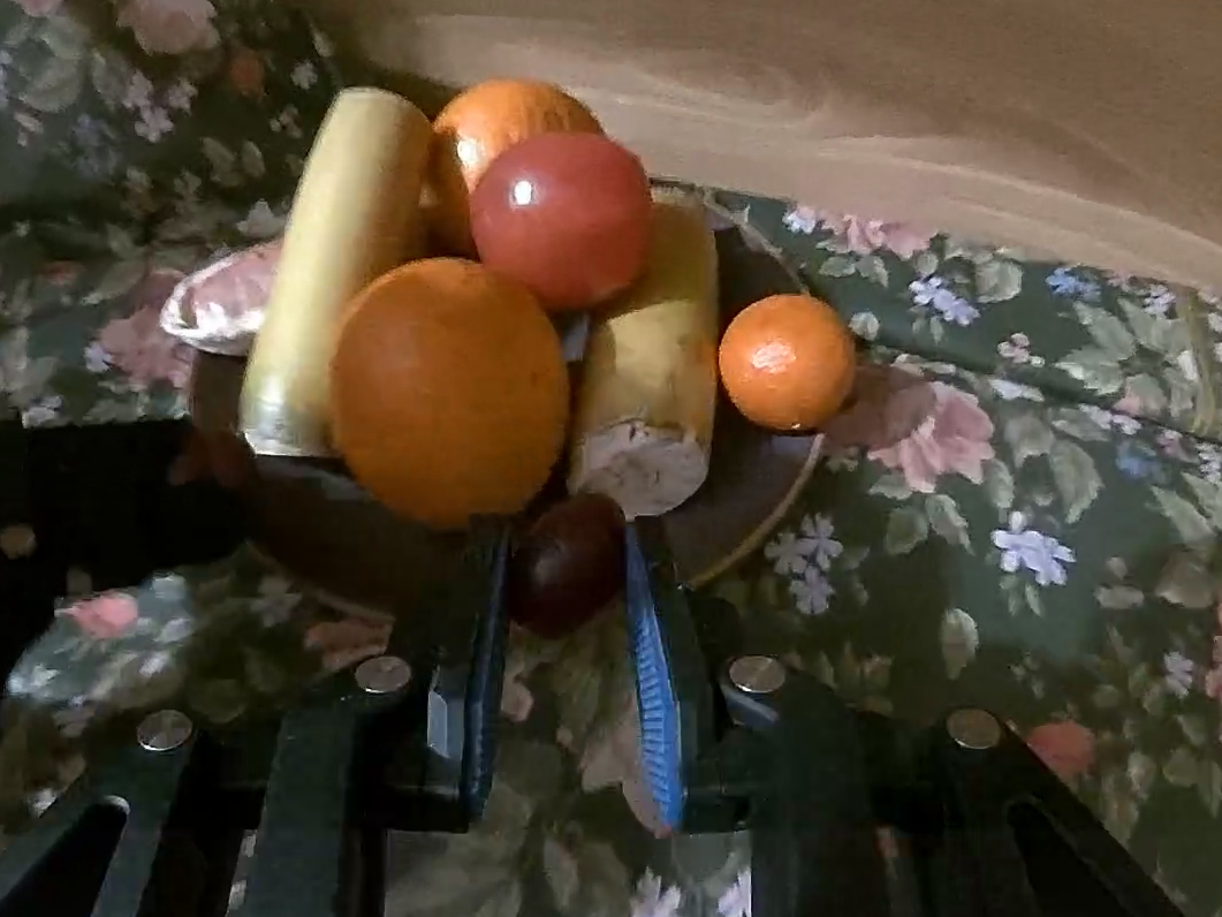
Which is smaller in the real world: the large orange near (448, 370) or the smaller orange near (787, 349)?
The smaller orange.

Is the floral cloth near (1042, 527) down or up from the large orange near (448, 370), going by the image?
Down.

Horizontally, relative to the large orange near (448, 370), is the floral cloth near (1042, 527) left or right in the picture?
Right.

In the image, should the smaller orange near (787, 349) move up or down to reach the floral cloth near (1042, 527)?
Down.

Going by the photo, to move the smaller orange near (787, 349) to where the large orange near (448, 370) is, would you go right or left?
Left.

